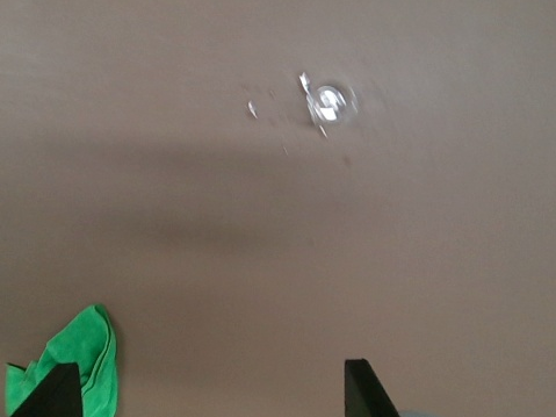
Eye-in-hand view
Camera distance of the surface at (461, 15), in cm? 51 cm from the camera.
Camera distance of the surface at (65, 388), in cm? 13 cm from the camera.
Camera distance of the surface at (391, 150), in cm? 55 cm from the camera.
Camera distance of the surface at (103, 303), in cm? 61 cm from the camera.
